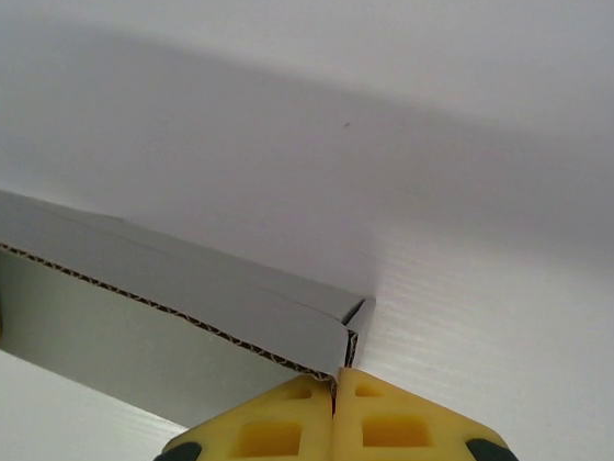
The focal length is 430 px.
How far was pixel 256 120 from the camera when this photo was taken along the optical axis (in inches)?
9.10

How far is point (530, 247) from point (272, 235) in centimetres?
12.8

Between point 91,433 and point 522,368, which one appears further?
point 91,433

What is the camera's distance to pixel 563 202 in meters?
0.199

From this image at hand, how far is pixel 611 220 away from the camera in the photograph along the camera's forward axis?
0.637 ft

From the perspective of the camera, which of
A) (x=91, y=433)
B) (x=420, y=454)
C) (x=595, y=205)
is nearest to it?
(x=420, y=454)

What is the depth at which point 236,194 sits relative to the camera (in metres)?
0.230

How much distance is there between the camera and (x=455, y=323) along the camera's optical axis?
0.204 m

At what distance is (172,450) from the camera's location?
0.062m

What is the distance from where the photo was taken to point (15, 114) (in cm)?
26.0

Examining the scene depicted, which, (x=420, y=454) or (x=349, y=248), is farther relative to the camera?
(x=349, y=248)

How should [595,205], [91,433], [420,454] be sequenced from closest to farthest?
[420,454]
[595,205]
[91,433]

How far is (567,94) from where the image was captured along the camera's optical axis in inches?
7.95

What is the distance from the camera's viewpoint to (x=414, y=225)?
0.212 m

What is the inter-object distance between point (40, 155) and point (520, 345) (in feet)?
0.921

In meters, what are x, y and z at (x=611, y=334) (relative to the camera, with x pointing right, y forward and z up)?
(0.141, 0.191, -0.048)

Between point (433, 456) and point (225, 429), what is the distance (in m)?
0.033

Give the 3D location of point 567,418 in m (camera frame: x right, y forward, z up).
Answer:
(0.121, 0.192, -0.087)

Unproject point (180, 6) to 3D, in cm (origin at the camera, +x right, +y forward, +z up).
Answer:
(-7.2, 24.4, 12.7)

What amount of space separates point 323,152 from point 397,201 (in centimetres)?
4.6

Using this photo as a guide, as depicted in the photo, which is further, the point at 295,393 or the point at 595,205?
the point at 595,205

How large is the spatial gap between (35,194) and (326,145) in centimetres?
17.2

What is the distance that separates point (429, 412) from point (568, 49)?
8.24 inches
